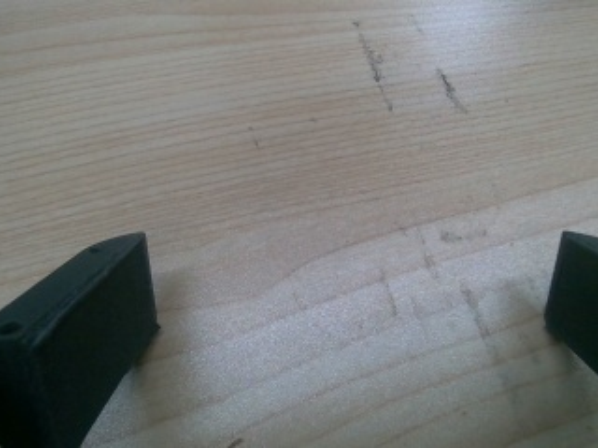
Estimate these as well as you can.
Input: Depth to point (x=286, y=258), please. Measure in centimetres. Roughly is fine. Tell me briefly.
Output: Estimated at 10cm.
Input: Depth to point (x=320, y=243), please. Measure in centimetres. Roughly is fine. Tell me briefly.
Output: Estimated at 11cm.
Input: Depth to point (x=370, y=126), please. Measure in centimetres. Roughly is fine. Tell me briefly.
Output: Estimated at 12cm.
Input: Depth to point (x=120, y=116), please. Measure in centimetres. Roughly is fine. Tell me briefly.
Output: Estimated at 13cm.
